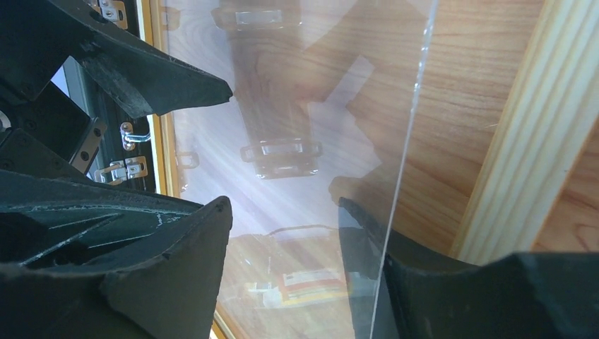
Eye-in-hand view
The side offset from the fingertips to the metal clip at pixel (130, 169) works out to 21 centimetres to the left.
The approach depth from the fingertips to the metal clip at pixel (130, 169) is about 17 centimetres.
